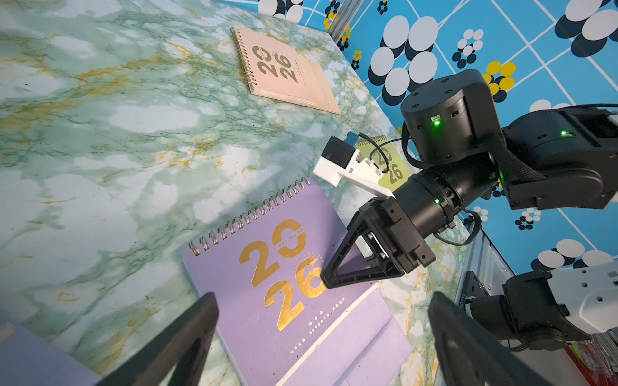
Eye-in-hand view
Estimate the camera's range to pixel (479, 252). Close to 565 mm.
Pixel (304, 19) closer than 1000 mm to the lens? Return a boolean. true
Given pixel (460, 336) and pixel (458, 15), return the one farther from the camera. Looks like pixel (458, 15).
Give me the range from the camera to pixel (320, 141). Estimated at 416 mm.
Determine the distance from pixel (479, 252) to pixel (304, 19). Straight line: 784 mm.
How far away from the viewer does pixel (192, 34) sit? 350 mm or so.
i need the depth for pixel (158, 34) Roughly 309 mm.
